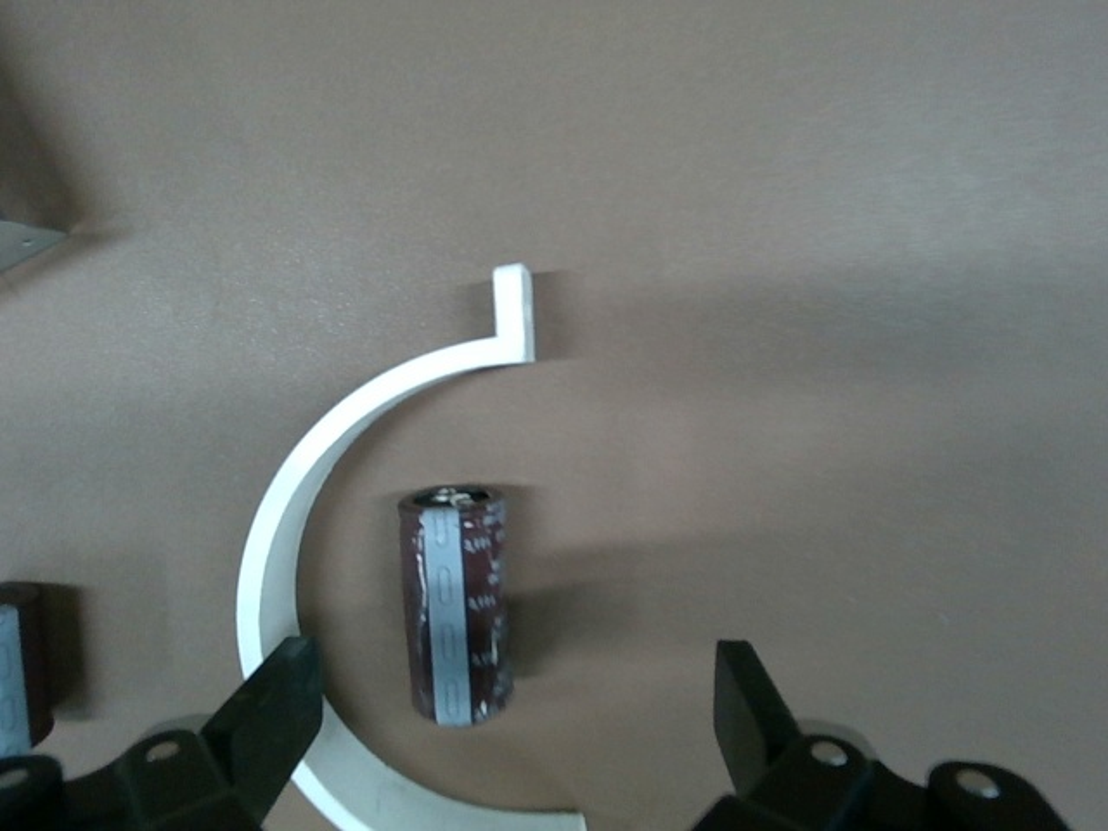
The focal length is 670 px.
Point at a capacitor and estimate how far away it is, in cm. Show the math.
Position in the image: (452, 523)
Edge pixels: (406, 607), (505, 603)
Apparent span = sqrt((505 - 406)**2 + (607 - 603)**2) = 99 px
Actual span ~ 2.7 cm
Depth = focal length * actual span / apparent span = 670 * 2.7 / 99 = 18.3 cm
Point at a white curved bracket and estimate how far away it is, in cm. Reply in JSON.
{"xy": [352, 786], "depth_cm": 20.1}
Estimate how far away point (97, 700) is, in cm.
21.7
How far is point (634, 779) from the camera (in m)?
0.22
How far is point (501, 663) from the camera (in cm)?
18.7
